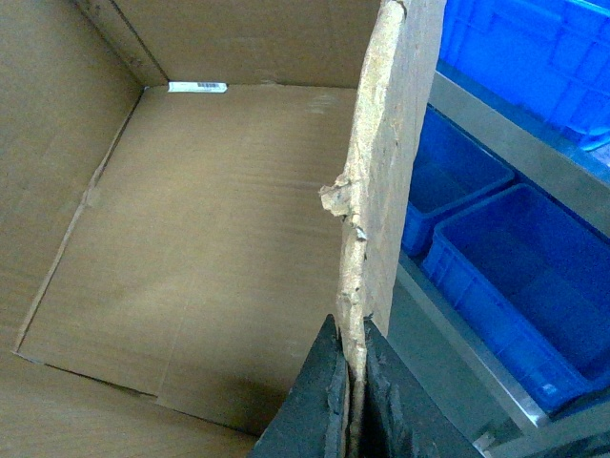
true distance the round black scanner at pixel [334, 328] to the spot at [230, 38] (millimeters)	not in this picture
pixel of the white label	[198, 86]
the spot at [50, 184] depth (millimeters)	326
